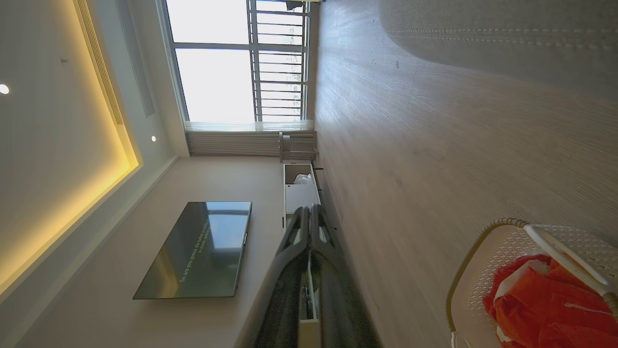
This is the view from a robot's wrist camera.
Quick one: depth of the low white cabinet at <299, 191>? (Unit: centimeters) 229.3
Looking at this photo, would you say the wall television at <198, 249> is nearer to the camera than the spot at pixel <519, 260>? no
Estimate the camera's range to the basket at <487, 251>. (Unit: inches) 15.7
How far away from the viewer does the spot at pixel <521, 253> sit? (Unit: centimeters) 39.7
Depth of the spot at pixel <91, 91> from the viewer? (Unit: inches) 96.2
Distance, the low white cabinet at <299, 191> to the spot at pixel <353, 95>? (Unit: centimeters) 105.1
